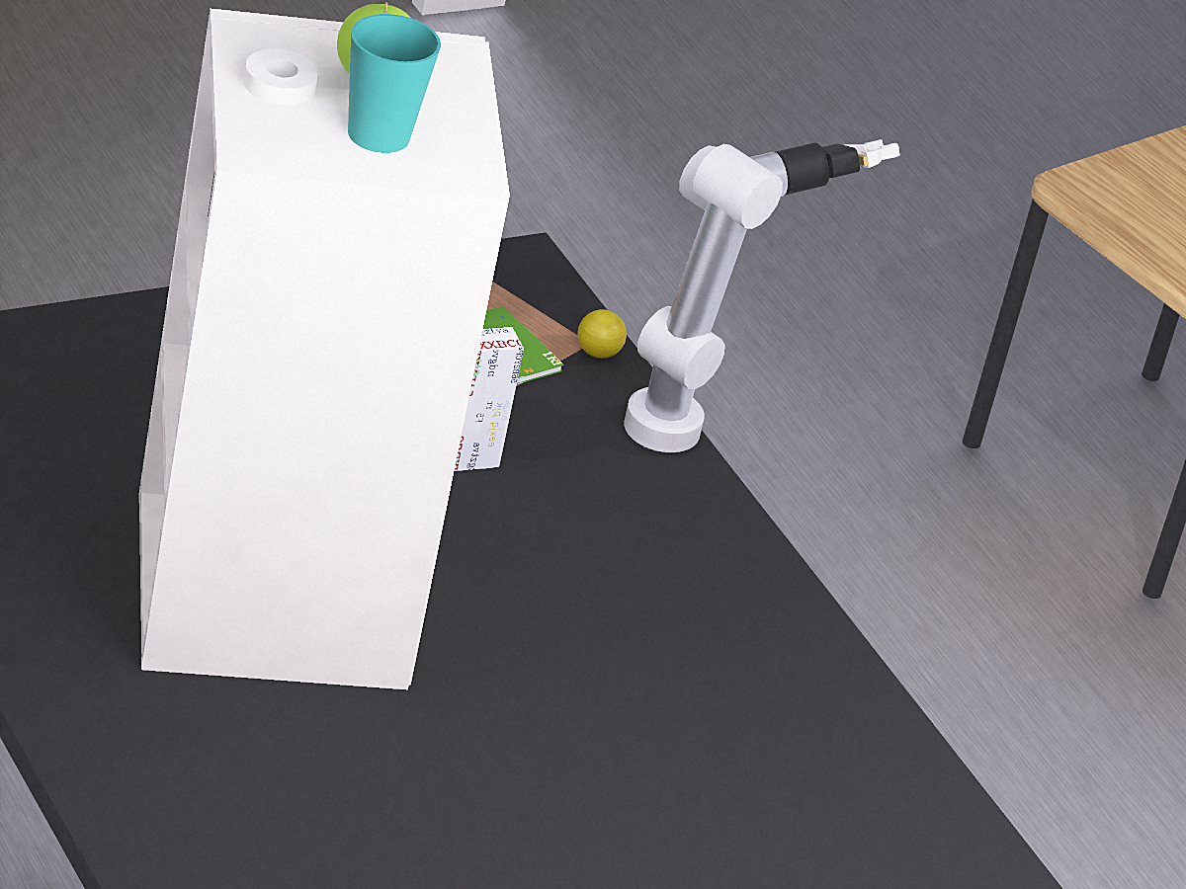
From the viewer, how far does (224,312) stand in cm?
410.7

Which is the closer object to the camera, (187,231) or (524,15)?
(187,231)

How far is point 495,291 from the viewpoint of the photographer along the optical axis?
16.495 feet

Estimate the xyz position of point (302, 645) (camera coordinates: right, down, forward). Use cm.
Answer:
(-29.8, 20.7, 437.4)

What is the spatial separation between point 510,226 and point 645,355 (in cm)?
166.7

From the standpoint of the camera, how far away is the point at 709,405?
615.8 cm

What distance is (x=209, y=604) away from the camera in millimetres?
4328

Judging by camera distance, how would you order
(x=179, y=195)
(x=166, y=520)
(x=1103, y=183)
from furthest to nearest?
1. (x=179, y=195)
2. (x=1103, y=183)
3. (x=166, y=520)

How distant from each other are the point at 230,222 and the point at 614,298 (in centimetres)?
231.8

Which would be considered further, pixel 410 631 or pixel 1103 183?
pixel 1103 183

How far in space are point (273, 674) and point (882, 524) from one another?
1777 millimetres

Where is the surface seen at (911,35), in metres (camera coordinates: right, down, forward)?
(0.533, -0.685, 7.106)

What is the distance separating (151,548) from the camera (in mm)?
4507

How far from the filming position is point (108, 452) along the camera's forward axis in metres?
4.651

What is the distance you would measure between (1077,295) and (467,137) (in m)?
2.583

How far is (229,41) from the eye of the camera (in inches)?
165.07

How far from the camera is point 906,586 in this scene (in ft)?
19.357
